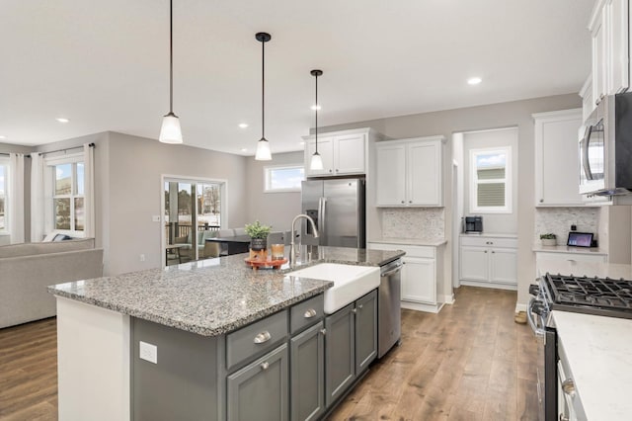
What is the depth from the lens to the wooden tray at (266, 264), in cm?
253.7
